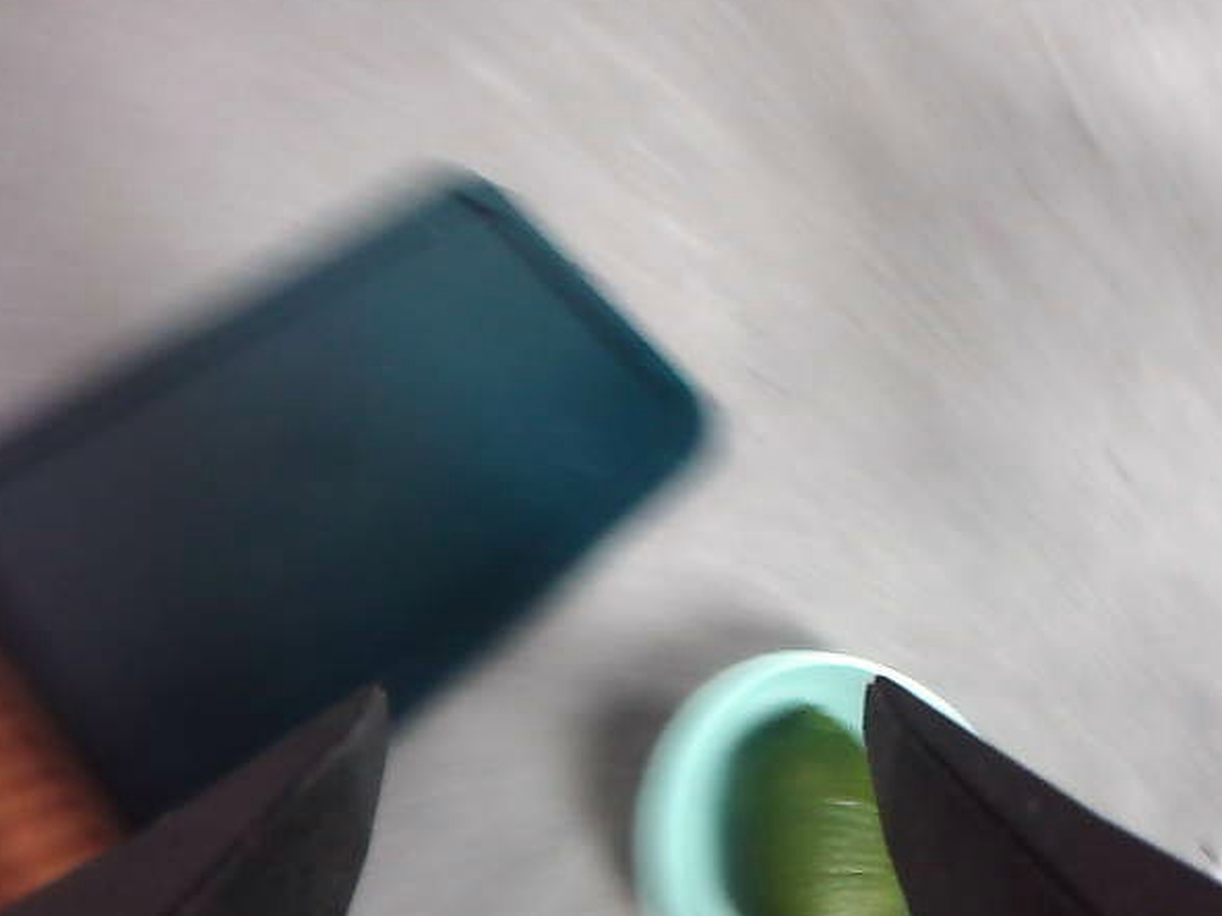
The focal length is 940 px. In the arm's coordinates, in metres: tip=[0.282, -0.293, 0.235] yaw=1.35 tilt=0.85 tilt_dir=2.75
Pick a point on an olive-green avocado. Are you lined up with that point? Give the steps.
Olive-green avocado: at (821, 842)
Going straight down, the gripper lands at: (517, 862)
Gap right in the picture ~ 0.088 m
Gap up in the picture ~ 0.002 m
Picture right, in the arm's axes = (cos(yaw), sin(yaw)) = (cos(1.35), sin(1.35)) = (0.219, 0.976)
Picture up, in the arm's axes = (-sin(yaw), cos(yaw)) = (-0.976, 0.219)
Move = gap right * picture right + gap up * picture up = 0.088 * (0.219, 0.976) + 0.002 * (-0.976, 0.219) = (0.017, 0.086) m
Goal = tip + move = (0.282, -0.293) + (0.017, 0.086) = (0.299, -0.207) m
Distance to move = sqrt(0.017**2 + 0.086**2) = 0.088 m
Lined up (within 0.02 m)? 0.088 >= 0.02, so no
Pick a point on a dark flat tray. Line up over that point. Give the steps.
Dark flat tray: at (307, 505)
Going straight down, the gripper lands at: (517, 862)
Gap right in the picture ~ -0.080 m
Gap up in the picture ~ 0.113 m
Picture right, in the arm's axes = (cos(yaw), sin(yaw)) = (cos(1.35), sin(1.35)) = (0.219, 0.976)
Picture up, in the arm's axes = (-sin(yaw), cos(yaw)) = (-0.976, 0.219)
Move = gap right * picture right + gap up * picture up = -0.080 * (0.219, 0.976) + 0.113 * (-0.976, 0.219) = (-0.128, -0.053) m
Goal = tip + move = (0.282, -0.293) + (-0.128, -0.053) = (0.154, -0.346) m
Distance to move = sqrt((-0.128)**2 + (-0.053)**2) = 0.139 m
Lined up before moving (within 0.02 m)? 0.139 >= 0.02, so no
